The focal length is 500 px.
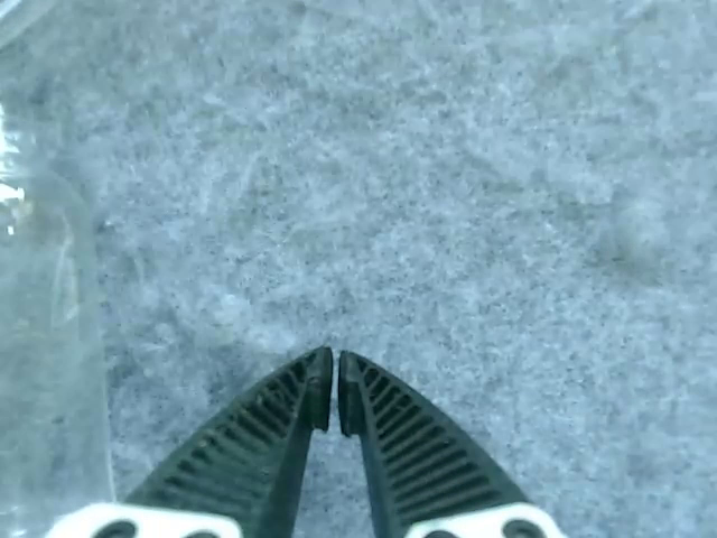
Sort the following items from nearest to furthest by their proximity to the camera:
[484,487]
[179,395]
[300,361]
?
[484,487] → [300,361] → [179,395]

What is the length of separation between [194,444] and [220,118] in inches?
3.89

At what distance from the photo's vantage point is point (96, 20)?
0.160 metres

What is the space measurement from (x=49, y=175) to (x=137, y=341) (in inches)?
2.29

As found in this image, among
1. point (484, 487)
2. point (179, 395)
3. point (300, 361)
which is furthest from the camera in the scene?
point (179, 395)

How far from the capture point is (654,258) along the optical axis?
0.453 feet

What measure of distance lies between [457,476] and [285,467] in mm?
30

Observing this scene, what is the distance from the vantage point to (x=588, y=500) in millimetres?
130

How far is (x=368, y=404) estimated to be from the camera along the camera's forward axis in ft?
0.346

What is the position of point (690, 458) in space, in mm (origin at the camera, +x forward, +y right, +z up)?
(130, 82, -49)

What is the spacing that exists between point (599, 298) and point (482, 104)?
6.4 centimetres

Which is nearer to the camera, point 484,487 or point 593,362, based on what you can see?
point 484,487

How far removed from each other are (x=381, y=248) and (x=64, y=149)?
101 millimetres

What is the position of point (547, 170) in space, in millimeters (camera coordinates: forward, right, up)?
(143, 50, 28)

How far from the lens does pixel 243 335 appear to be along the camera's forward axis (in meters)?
0.142

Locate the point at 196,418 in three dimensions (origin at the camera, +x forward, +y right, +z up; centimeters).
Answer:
(14.0, -4.8, -4.1)

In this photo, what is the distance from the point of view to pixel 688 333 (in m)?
0.135

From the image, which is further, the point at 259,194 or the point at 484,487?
the point at 259,194

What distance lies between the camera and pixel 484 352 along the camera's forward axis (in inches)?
5.41

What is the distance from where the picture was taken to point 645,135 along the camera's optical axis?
143 mm

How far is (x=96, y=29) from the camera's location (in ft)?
0.524

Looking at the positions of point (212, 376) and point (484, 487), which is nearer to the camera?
point (484, 487)

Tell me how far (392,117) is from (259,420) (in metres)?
0.093
